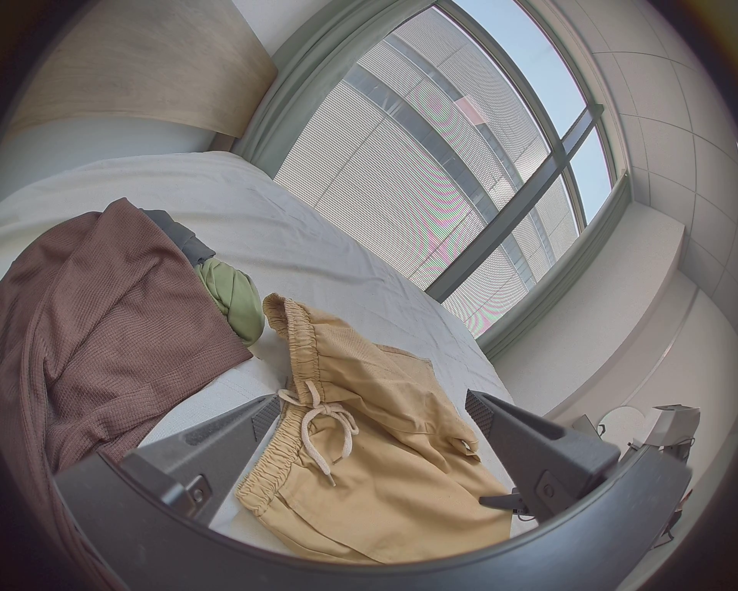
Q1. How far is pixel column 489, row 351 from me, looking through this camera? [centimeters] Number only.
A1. 170.0

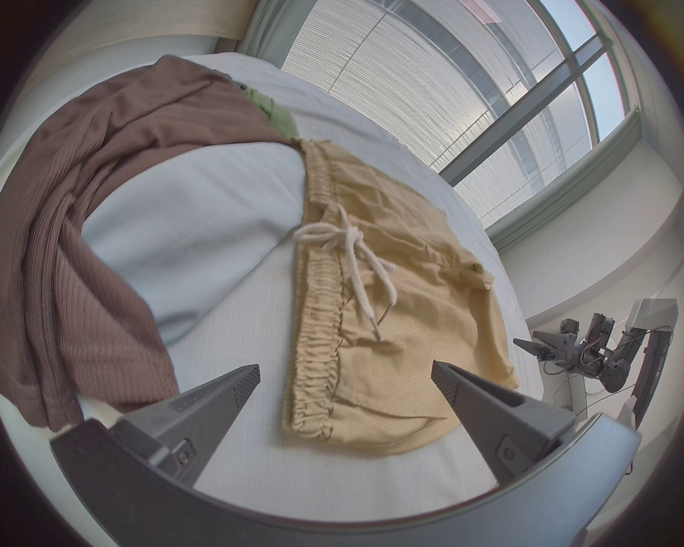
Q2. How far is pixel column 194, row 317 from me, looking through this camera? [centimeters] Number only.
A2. 8.9

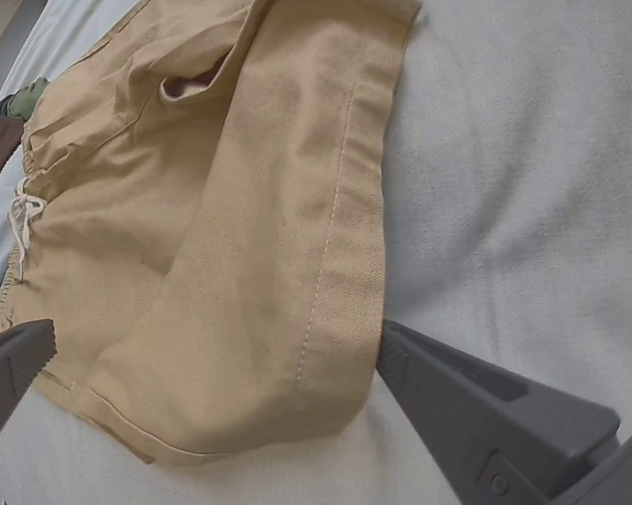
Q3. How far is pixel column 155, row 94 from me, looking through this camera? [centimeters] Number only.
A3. 17.5

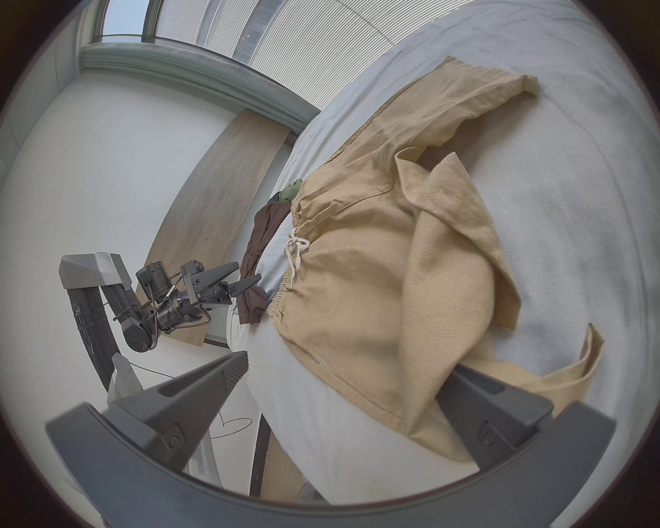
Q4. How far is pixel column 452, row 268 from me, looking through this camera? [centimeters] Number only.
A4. 7.6

